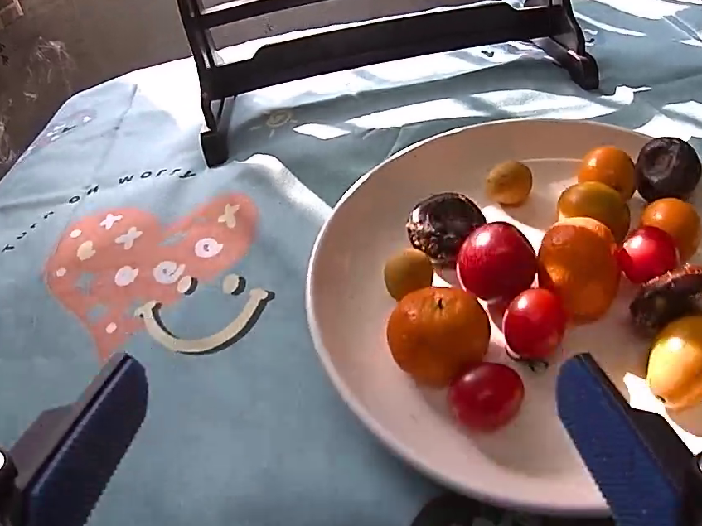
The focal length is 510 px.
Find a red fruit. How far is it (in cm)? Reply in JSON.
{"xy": [495, 263], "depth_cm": 22.4}
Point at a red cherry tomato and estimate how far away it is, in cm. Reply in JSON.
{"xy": [536, 320], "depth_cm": 20.4}
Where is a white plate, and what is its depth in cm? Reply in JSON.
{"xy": [526, 465], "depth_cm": 17.7}
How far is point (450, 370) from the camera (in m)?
0.20
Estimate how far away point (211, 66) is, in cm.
44.1
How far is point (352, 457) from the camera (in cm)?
20.1
